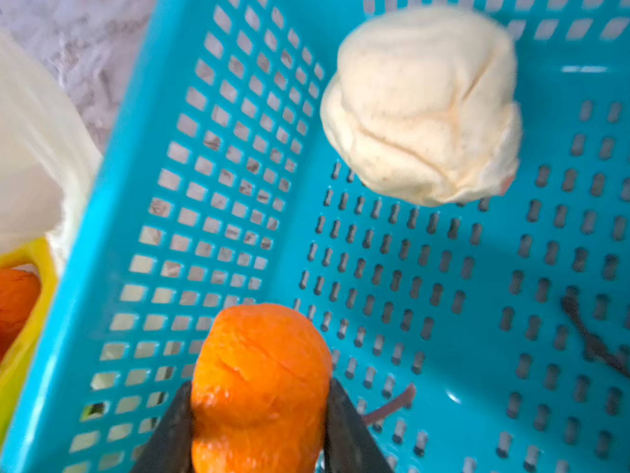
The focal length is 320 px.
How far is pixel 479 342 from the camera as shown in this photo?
0.155 m

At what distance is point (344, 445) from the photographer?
0.074 m

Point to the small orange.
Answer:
(255, 351)

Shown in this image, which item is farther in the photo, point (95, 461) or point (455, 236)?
point (455, 236)

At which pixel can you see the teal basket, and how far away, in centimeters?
(157,131), 10.4 centimeters

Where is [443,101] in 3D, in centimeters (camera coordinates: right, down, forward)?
(4.3, -4.4, 11.7)

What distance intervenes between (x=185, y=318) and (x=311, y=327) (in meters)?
0.066

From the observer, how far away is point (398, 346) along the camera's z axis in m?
0.165

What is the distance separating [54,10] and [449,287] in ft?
1.568

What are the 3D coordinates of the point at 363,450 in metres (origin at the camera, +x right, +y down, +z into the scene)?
(0.009, 0.042, 0.072)

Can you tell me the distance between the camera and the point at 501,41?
4.67 inches

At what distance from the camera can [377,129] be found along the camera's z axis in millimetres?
121

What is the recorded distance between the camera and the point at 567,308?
0.148 m

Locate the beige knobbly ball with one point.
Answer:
(421,106)

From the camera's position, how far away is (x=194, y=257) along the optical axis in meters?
0.130

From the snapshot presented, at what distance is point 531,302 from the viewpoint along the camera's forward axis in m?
0.153

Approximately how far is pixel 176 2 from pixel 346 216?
12.1 centimetres

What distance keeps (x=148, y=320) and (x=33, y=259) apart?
167 mm

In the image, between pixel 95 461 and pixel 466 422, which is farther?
pixel 466 422

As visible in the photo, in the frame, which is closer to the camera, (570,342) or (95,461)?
(95,461)
